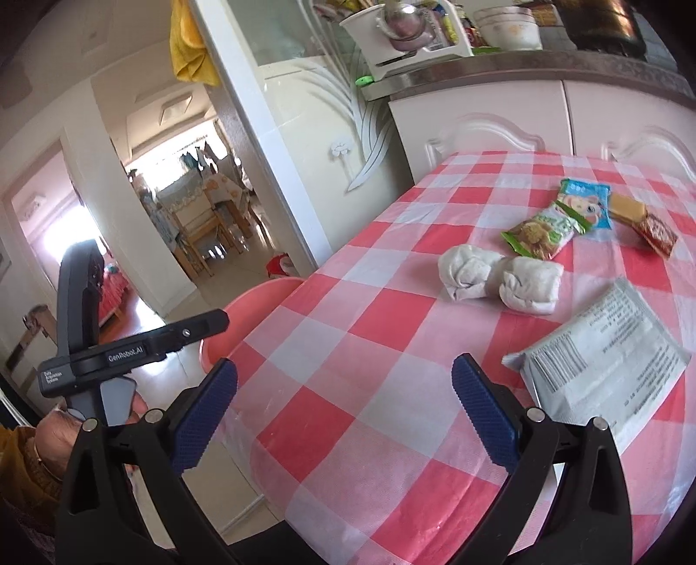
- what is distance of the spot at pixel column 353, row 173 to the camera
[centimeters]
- 61.7 centimeters
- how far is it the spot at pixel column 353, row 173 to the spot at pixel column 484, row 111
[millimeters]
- 347 millimeters
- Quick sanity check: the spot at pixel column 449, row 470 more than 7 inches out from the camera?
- no
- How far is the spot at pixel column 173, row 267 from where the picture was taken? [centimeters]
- 197.7 centimeters
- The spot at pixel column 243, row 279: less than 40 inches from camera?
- no
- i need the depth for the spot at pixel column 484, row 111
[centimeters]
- 38.9 centimeters
